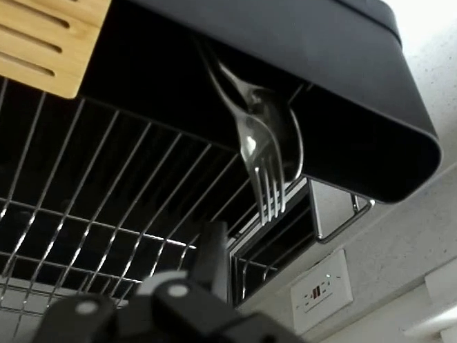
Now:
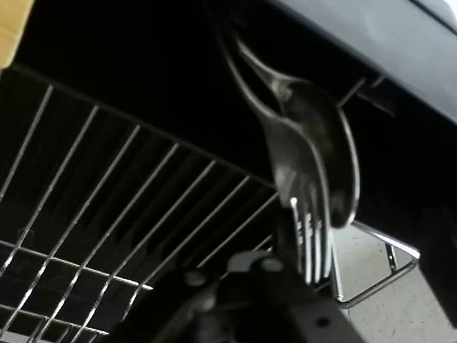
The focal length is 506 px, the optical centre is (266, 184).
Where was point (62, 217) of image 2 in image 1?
[99, 190]
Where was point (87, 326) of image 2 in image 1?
[124, 277]
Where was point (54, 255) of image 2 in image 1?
[95, 220]
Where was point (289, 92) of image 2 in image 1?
[253, 97]
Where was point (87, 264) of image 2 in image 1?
[121, 226]
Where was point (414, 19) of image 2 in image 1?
[350, 26]
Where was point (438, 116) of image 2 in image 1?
[353, 105]
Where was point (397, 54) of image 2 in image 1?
[326, 64]
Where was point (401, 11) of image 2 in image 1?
[339, 22]
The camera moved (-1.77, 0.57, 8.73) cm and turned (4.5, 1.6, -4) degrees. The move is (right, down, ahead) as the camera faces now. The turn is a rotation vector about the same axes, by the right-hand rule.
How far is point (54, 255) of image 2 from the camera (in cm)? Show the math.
Match in image 1: (95, 220)
Lens distortion: small
With the camera's turn undone = (95, 220) rotated by (-4.5, -1.6, 4) degrees = (74, 248)
Shift in x = 74 - 54 = 20 px
Pixels from centre = 74 - 266 = -192 px
Depth = (focal length * move right - pixels from centre * move ahead) / shift = (506 * (-1.77) - (-192) * 8.73) / 20 = (-895.62 - (-1676.16)) / 20 = 780.54 / 20 = 39.0 cm
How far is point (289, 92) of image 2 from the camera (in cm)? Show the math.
Match in image 1: (253, 97)
Lens distortion: small
With the camera's turn undone = (253, 97) rotated by (-4.5, -1.6, 4) degrees = (244, 136)
Shift in x = 244 - 289 = -45 px
Pixels from centre = 244 - 266 = -22 px
Depth = (focal length * move right - pixels from centre * move ahead) / shift = (506 * (-1.77) - (-22) * 8.73) / (-45) = (-895.62 - (-192.06)) / (-45) = -703.56 / (-45) = 15.6 cm
